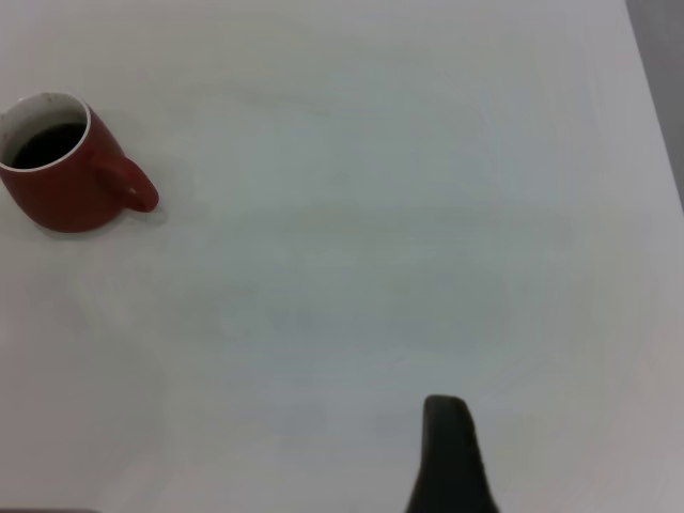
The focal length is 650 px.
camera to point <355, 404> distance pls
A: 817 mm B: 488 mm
B
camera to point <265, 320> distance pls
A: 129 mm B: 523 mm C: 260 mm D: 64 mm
B
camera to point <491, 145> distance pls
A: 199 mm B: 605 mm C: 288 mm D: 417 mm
B
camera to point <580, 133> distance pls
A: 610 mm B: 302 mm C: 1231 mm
A
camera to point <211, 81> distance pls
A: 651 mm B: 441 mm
A
